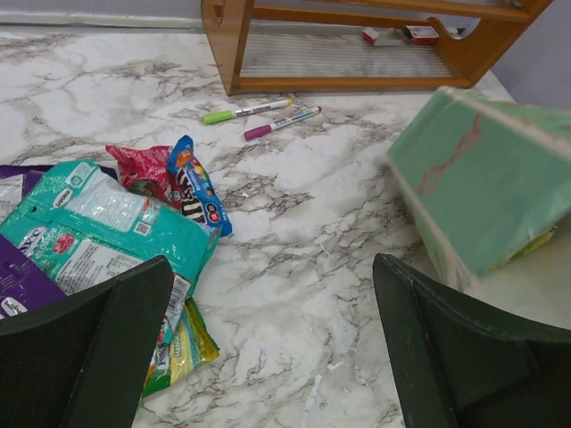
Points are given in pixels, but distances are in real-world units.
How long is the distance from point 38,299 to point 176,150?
207 mm

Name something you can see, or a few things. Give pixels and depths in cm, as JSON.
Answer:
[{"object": "snacks", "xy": [108, 222], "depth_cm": 30.5}]

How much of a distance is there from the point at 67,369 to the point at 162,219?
0.27 meters

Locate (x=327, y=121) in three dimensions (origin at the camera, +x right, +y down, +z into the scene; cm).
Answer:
(6.0, -15.0, 54.0)

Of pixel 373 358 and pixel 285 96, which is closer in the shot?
pixel 373 358

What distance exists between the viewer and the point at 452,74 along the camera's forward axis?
70.1cm

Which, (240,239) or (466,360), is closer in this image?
(466,360)

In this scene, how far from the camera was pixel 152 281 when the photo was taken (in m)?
0.13

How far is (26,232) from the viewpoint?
0.914 ft

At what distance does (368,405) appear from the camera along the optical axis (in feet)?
1.18

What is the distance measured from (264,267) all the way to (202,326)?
102 millimetres

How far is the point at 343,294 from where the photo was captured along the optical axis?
41.1cm

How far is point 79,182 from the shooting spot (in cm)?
31.6

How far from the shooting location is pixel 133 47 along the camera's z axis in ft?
1.64

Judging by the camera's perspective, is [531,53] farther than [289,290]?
Yes

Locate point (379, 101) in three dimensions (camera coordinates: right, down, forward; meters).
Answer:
(0.157, -0.203, 0.600)

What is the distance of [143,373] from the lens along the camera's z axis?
11.9 centimetres

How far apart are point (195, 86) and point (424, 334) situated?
1.606 feet
